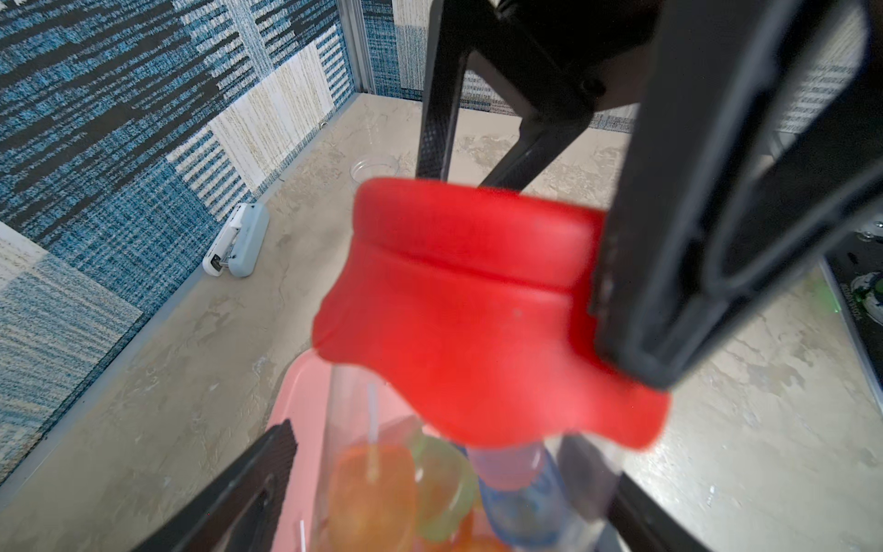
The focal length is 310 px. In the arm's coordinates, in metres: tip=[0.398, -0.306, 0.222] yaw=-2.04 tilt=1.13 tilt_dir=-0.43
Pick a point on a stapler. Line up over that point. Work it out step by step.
Stapler: pixel (236, 239)
Going straight down, the gripper lands at: (449, 491)
Error right in the image ≈ -0.253 m
Error up in the image ≈ 0.246 m
Image right, in the arm's axes = (cos(yaw), sin(yaw)) = (cos(-2.04), sin(-2.04)) = (-0.452, -0.892)
Image up, in the arm's axes = (-sin(yaw), cos(yaw)) = (0.892, -0.452)
Move = error right · image right + error up · image up = -0.253 · (-0.452, -0.892) + 0.246 · (0.892, -0.452) = (0.334, 0.114) m
Goal = tip + move = (0.398, -0.306) + (0.334, 0.114) = (0.732, -0.192) m
Length of the move = √(0.334² + 0.114²) = 0.353 m
Already lined up (within 0.02 m)? 0.353 ≥ 0.02, so no
